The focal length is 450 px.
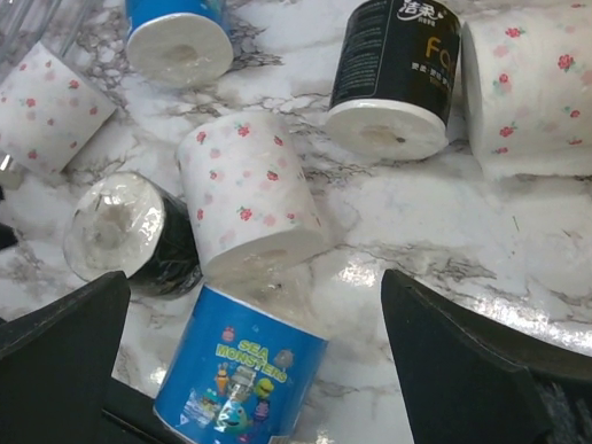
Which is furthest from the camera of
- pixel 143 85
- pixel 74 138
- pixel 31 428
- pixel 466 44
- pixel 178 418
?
pixel 143 85

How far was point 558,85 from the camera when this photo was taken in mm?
309

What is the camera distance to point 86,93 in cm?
47.9

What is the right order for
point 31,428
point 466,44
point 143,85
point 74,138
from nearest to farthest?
1. point 31,428
2. point 466,44
3. point 74,138
4. point 143,85

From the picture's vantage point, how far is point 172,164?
50.3cm

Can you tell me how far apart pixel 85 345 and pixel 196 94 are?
1.489 ft

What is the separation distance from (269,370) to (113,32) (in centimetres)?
51.4

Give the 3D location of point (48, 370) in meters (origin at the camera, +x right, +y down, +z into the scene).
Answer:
(-0.053, 0.032, 0.093)

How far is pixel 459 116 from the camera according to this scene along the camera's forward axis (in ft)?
1.386

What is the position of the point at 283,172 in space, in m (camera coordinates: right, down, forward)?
(-0.010, -0.040, 0.366)

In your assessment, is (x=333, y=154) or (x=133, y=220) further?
(x=333, y=154)

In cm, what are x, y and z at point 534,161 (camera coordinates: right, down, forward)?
(18.4, -4.7, 35.8)

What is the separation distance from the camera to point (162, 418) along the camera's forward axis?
0.314m

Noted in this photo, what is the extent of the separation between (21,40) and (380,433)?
716 mm

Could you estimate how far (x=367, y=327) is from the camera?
1.293ft

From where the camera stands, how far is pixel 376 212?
1.379 ft

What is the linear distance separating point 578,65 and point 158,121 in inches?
16.34

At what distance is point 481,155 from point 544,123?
0.052 meters

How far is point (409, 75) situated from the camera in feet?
1.129

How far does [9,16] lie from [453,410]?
2.766 ft

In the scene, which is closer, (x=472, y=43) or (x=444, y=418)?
(x=444, y=418)

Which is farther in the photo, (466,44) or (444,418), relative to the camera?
(466,44)

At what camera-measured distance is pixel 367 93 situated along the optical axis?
346 millimetres
